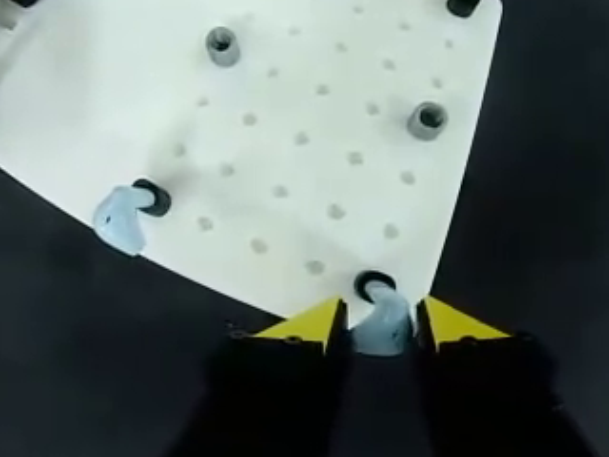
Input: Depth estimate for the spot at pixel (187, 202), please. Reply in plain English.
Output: Estimated at 13.9 centimeters.
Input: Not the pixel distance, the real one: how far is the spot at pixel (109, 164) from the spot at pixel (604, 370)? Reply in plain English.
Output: Approximately 22.1 centimeters.
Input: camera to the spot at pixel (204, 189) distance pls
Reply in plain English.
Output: The spot at pixel (204, 189) sits about 13.9 centimeters away.
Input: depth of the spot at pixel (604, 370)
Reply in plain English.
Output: I'd say 13.5 centimeters.
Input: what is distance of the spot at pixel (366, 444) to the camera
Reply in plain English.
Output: That's 13.6 centimeters.
